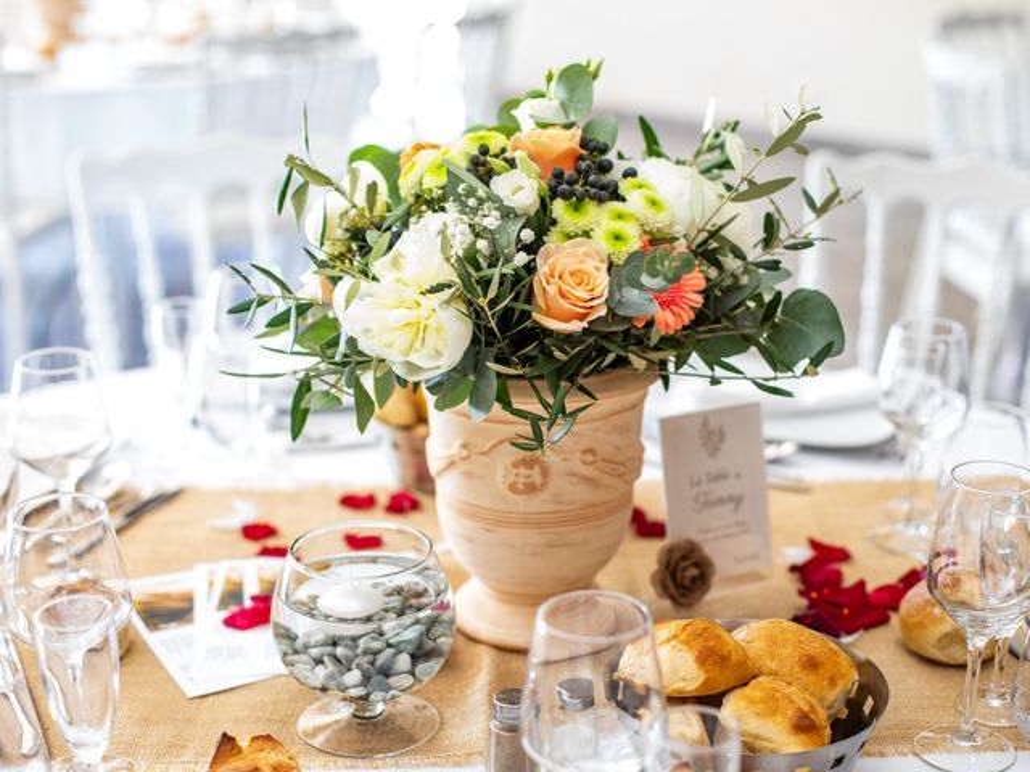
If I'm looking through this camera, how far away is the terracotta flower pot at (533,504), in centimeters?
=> Depth: 150.5 centimeters.
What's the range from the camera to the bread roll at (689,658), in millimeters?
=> Looks like 1358 millimeters.
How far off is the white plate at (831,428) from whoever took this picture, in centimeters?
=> Depth: 194.9 centimeters.
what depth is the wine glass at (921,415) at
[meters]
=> 1.781 meters or so.
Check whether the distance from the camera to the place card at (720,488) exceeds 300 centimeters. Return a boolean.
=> false
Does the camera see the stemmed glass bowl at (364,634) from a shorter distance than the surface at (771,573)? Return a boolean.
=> true
